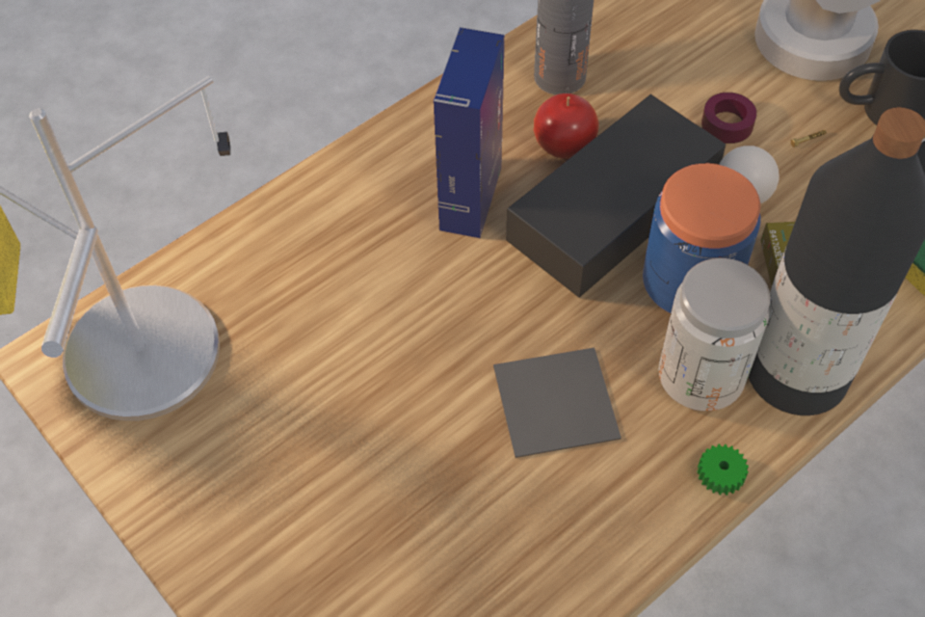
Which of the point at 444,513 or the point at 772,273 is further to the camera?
the point at 772,273

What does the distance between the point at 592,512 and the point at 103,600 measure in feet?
3.256

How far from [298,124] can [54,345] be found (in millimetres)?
1472

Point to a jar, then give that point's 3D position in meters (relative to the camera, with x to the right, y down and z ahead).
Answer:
(714, 334), at (0.193, 0.020, 0.923)

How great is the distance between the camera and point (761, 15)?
4.064 ft

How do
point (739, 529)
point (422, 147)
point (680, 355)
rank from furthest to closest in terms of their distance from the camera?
point (739, 529) → point (422, 147) → point (680, 355)

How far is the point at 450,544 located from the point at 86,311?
38.8 cm

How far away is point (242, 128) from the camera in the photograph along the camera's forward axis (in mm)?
2204

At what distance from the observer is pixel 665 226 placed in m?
1.002

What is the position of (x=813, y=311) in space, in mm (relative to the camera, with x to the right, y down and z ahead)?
(262, 3, 900)

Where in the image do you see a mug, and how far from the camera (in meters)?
(891, 79), 1.147 meters

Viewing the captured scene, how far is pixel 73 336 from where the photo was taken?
105.3cm

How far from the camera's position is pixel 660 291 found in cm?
105.7

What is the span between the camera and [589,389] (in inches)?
40.54

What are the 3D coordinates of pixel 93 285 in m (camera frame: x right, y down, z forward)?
(-0.614, -0.038, 2.013)

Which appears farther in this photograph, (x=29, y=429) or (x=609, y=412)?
(x=29, y=429)

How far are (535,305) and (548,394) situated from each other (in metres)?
0.094

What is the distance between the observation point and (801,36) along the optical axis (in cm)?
121.8

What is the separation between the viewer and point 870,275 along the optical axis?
0.847 m
